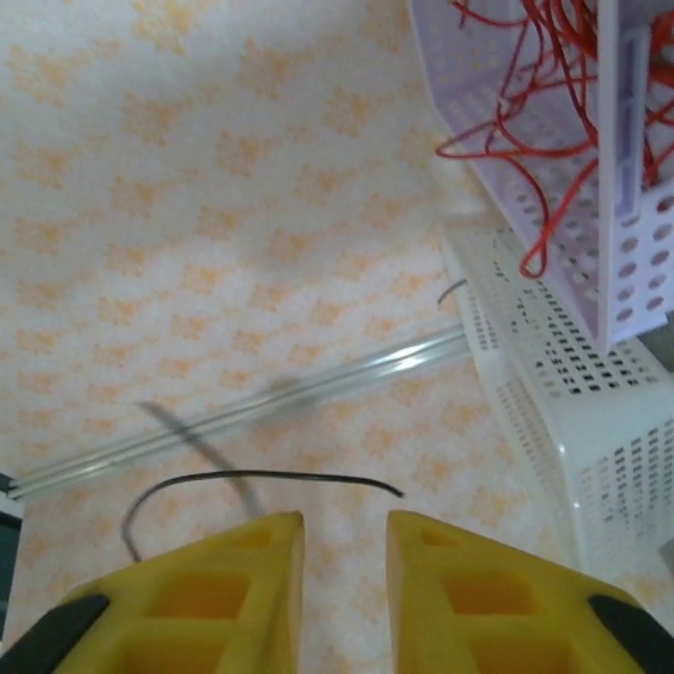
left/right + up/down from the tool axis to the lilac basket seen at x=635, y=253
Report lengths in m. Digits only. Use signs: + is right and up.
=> (0.122, 0.002)
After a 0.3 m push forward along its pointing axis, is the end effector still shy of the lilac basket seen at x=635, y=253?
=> no
